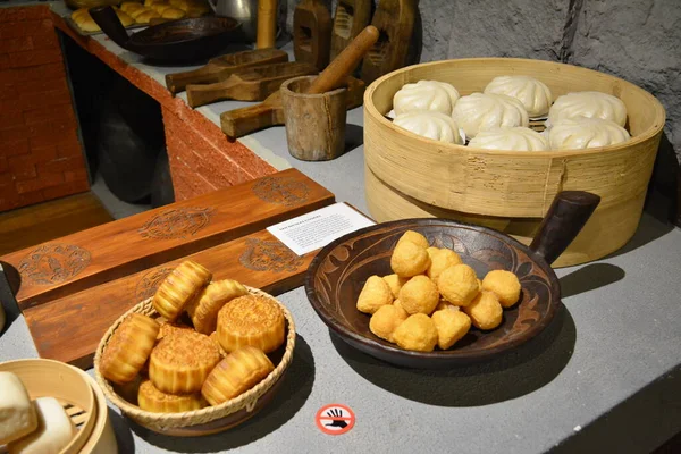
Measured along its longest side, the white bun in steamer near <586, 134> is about 97 mm.
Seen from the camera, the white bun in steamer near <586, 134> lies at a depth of 1165 mm.
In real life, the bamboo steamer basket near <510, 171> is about 345 mm long.
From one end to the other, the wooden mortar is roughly 132 mm.
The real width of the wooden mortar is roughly 93 mm.
